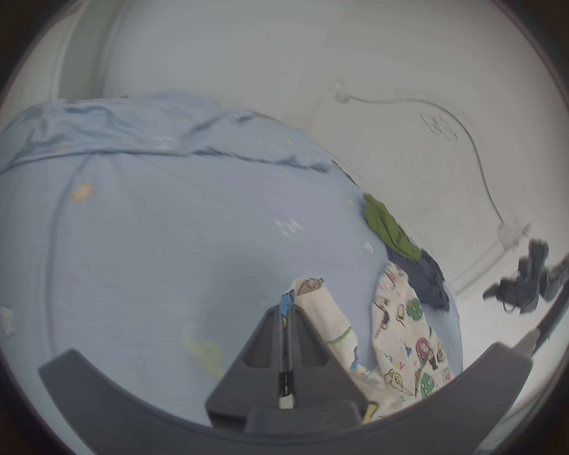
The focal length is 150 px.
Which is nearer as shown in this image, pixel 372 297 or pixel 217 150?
pixel 372 297

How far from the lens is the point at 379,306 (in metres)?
0.202

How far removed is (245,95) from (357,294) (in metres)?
1.500

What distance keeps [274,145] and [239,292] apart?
0.412 meters

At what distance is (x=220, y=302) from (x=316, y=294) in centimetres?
8.9

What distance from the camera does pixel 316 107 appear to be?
103.3cm

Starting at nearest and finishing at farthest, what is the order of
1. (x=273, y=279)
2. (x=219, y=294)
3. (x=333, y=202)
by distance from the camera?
(x=219, y=294)
(x=273, y=279)
(x=333, y=202)

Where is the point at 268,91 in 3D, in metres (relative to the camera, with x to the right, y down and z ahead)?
(-0.134, -1.194, 1.076)

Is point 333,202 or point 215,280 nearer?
point 215,280

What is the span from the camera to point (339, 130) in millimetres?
885

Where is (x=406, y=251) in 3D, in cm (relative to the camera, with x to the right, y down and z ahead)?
(37.4, 7.4, 39.4)

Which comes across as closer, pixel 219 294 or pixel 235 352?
pixel 235 352

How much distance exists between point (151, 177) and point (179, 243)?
0.128m

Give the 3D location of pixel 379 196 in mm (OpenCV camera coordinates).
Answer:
(541, -177, 783)

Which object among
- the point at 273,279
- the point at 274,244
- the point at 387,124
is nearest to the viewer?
the point at 273,279

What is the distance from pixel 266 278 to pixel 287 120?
159.1cm

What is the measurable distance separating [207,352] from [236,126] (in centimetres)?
44.8

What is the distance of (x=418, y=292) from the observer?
0.296 metres

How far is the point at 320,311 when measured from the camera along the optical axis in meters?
0.090

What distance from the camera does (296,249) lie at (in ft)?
0.728

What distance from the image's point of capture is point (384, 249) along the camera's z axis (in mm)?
396

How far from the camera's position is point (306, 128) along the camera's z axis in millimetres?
1156

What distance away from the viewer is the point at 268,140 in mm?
407
